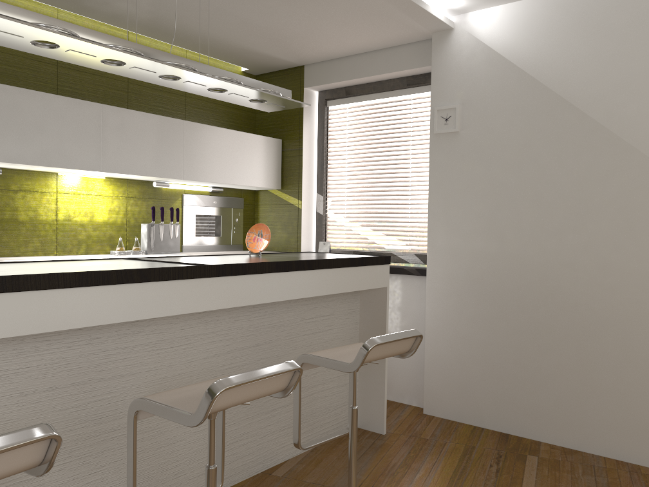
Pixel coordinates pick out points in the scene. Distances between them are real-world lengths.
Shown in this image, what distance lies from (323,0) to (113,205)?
6.63 ft

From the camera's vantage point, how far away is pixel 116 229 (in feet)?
13.4

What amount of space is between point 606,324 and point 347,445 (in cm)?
168

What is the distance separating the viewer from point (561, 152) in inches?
136

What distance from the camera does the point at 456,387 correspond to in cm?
389

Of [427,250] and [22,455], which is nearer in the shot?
[22,455]

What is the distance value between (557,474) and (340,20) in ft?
9.92

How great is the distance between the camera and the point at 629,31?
10.6ft

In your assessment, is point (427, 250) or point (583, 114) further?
point (427, 250)

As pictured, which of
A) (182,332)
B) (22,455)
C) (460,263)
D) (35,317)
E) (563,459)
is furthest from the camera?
(460,263)

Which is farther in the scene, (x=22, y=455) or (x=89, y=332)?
(x=89, y=332)

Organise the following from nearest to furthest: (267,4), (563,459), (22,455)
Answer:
(22,455), (563,459), (267,4)

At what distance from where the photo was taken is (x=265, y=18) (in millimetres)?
3741

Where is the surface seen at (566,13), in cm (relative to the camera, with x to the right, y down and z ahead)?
(145, -138, 343)

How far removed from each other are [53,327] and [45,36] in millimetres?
1065

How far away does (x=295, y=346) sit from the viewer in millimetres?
3221

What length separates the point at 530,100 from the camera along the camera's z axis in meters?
3.57

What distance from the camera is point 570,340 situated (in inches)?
135

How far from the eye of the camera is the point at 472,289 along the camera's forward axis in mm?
3809

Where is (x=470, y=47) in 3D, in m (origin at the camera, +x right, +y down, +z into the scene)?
(0.97, -1.30, 3.80)

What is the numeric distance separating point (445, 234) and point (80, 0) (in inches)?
109

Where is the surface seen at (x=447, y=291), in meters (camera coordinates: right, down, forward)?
(0.84, 0.33, 3.92)

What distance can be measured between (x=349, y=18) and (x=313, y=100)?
127cm
